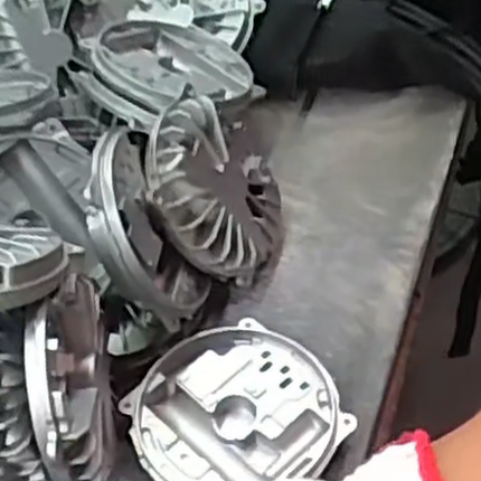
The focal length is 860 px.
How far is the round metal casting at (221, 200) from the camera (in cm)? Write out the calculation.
Edges: (176, 100), (249, 285)
Real size ~ 12.1 cm
Size in pixels = sqrt((249 - 176)**2 + (285 - 100)**2) = 199 px
Distance = focal length * real size / size in pixels = 860 * 12.1 / 199 = 52.3 cm
